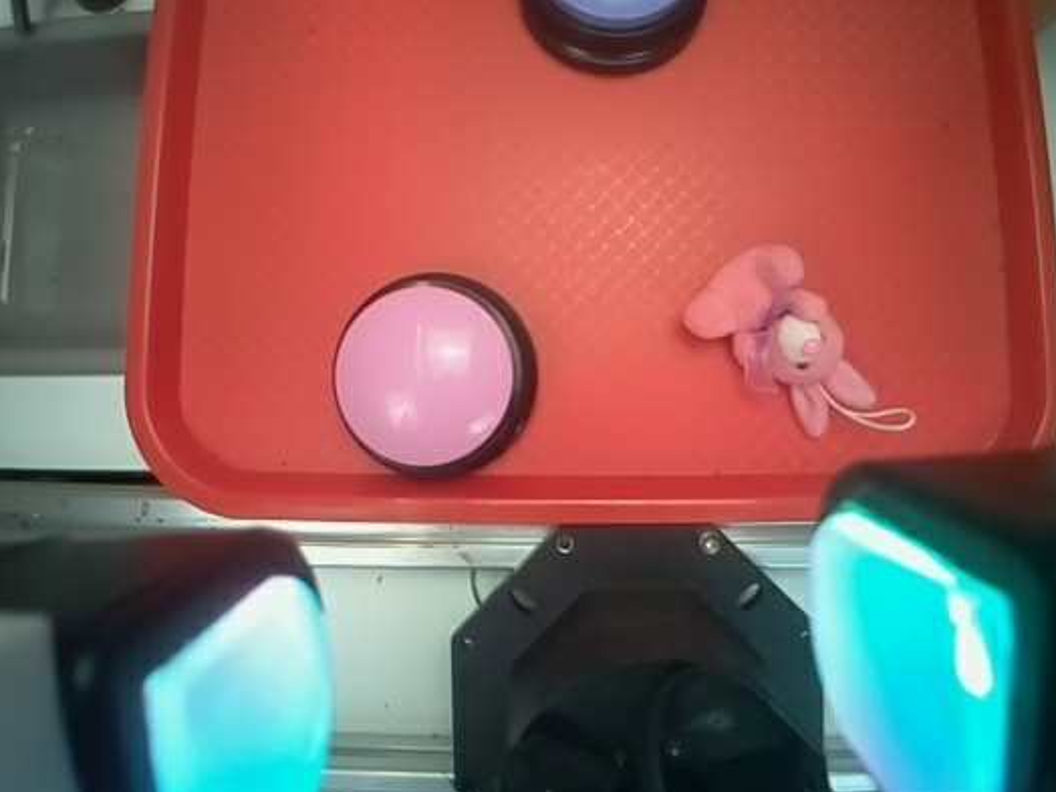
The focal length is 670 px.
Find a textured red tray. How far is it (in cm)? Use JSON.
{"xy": [271, 99], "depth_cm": 30.3}
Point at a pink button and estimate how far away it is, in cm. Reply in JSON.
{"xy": [434, 373], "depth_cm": 25.8}
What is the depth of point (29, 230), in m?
0.30
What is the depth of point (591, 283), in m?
0.30
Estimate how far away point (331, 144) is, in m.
0.30
